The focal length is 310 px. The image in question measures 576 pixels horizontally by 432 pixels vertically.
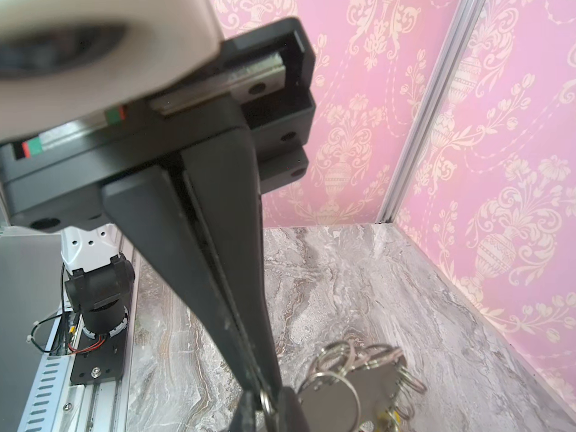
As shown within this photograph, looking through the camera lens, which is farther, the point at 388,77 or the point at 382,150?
the point at 382,150

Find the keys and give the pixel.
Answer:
(336, 408)

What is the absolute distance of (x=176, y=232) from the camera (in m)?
0.09

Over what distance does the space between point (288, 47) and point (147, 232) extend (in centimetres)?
6.8

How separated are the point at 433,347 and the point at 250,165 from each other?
64.0cm

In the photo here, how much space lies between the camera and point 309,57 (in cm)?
9.9

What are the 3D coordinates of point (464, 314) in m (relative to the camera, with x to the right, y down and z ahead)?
(0.384, 0.204, 0.695)

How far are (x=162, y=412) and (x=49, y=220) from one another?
0.43 m

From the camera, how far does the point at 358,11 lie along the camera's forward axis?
2.254 ft

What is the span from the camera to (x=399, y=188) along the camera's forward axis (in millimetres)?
953

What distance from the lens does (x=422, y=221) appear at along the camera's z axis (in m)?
0.90

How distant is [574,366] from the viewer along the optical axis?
0.57 metres

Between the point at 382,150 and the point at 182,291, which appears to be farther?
the point at 382,150

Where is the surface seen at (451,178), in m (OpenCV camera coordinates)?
(0.410, -0.088, 0.812)

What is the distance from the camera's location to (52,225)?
0.296ft

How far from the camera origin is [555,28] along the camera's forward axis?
1.990 ft

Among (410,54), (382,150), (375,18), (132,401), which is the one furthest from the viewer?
(382,150)
